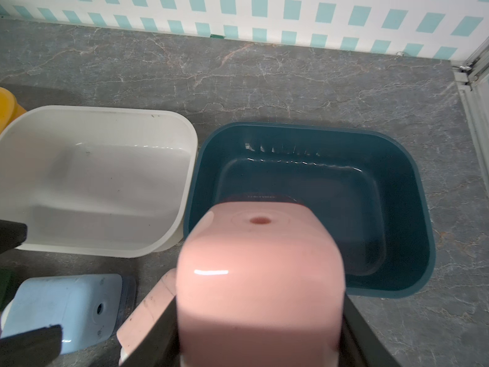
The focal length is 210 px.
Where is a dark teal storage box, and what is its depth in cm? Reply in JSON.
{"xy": [414, 205], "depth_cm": 22.2}
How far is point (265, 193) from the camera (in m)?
0.286
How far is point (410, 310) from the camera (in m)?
0.234
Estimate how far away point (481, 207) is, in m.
0.276
